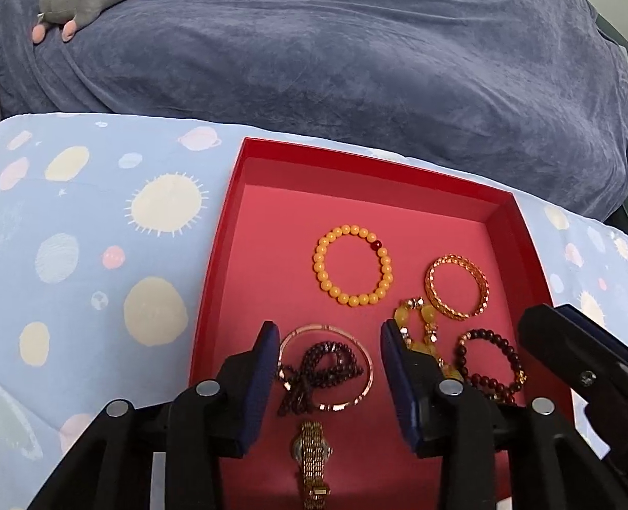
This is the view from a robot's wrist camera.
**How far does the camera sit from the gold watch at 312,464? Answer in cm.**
about 15.2 cm

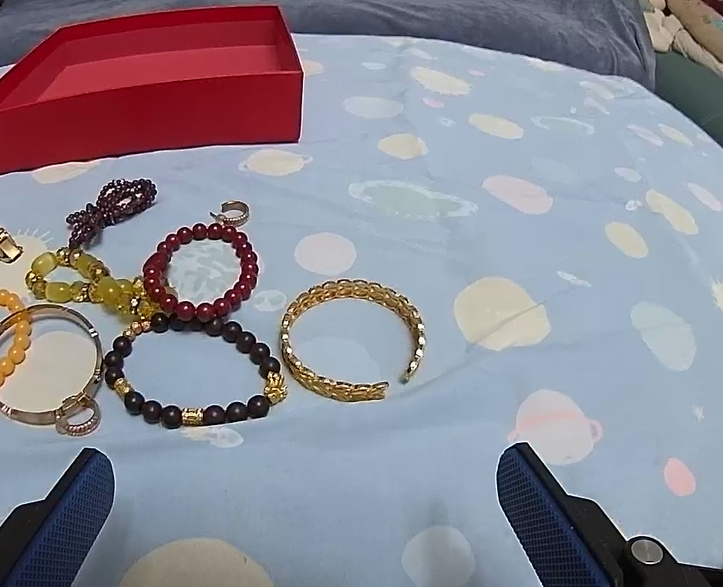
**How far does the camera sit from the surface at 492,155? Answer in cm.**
about 32.8 cm

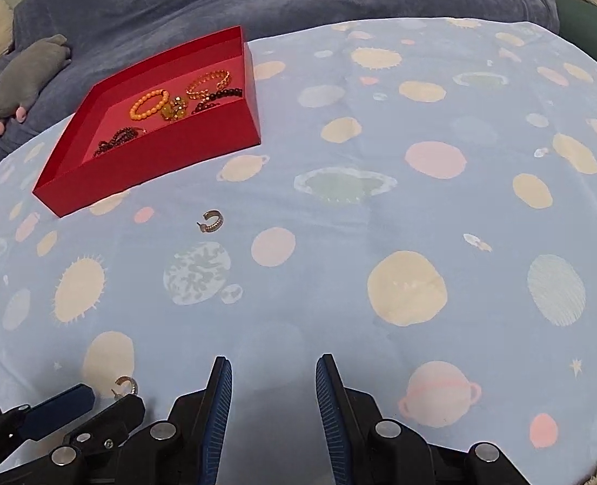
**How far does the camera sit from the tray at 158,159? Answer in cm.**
about 27.8 cm

